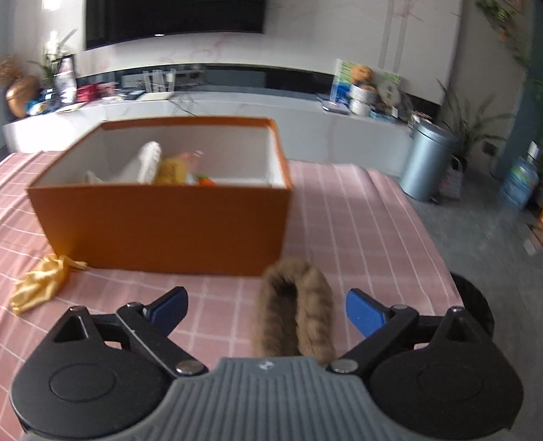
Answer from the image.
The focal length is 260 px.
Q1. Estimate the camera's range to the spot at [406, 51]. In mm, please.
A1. 1185

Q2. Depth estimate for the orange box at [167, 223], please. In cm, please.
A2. 23.6

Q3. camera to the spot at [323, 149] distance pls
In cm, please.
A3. 140.6

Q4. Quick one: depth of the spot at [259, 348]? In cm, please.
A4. 19.1

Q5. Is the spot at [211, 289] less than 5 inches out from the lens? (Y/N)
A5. N

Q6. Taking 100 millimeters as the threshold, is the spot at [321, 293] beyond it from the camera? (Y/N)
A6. Y

